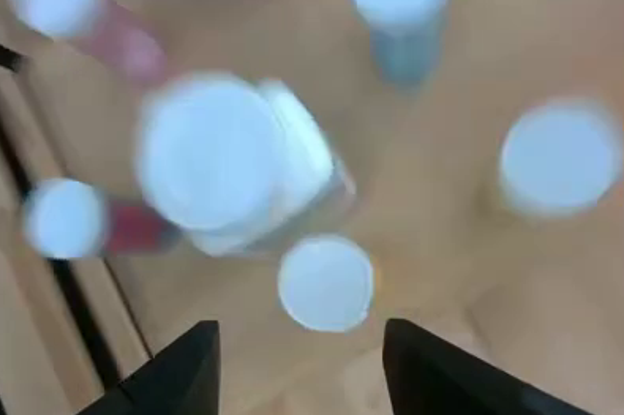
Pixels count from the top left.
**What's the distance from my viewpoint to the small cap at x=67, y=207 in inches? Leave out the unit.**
7

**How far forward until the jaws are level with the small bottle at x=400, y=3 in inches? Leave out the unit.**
2

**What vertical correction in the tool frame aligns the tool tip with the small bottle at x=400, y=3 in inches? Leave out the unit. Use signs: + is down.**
-3

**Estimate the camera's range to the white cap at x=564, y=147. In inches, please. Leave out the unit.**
5

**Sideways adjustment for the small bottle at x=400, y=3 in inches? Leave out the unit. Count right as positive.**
+1

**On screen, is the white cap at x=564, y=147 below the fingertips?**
no

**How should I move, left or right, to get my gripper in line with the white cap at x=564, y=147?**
right

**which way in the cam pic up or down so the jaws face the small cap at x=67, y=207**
up

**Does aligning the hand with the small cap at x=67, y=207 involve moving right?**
no

